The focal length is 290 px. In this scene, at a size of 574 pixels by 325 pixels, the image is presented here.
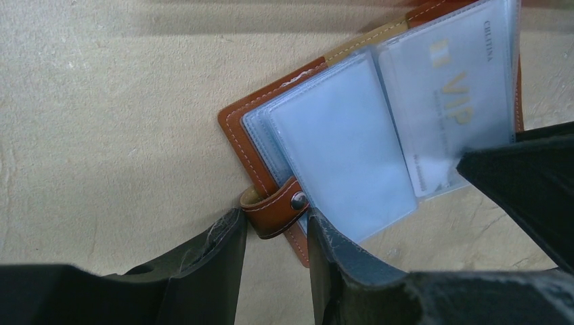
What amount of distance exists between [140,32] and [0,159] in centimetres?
7.6

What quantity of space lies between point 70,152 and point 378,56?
0.141 metres

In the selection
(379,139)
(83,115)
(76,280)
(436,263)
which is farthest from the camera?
(436,263)

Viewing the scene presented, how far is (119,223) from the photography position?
137 millimetres

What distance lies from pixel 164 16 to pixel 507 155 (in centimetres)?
15.6

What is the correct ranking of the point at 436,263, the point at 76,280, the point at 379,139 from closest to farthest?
the point at 76,280, the point at 379,139, the point at 436,263

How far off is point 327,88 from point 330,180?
0.148ft

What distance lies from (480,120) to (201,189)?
0.486 feet

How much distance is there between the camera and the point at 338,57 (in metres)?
0.139

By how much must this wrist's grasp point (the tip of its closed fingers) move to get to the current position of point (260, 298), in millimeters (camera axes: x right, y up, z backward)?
(-11, -55, -26)

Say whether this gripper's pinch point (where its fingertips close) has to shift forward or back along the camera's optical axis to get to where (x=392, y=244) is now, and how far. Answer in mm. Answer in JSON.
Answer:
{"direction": "forward", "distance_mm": 43}

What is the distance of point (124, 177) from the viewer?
0.429 feet

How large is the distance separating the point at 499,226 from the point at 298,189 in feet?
0.572

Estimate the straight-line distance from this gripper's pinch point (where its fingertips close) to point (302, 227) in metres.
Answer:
0.020

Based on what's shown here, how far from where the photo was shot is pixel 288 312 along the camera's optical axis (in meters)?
0.184

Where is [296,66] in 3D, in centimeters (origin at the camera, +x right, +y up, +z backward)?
(0.2, 4.7, -13.7)

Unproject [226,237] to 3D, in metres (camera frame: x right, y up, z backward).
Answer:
(-0.022, -0.025, -0.099)

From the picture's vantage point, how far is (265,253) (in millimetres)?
165

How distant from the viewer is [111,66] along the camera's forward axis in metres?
0.116

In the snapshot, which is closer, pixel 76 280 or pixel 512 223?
pixel 76 280

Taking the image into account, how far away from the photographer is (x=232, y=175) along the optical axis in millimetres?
145

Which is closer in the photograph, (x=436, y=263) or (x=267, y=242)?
(x=267, y=242)

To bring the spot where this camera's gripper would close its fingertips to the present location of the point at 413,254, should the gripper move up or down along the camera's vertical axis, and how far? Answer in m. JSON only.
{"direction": "down", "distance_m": 0.037}

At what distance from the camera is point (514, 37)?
0.432ft

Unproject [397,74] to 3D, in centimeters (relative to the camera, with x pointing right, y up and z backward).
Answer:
(5.0, 4.3, -13.7)

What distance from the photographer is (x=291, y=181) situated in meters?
0.141
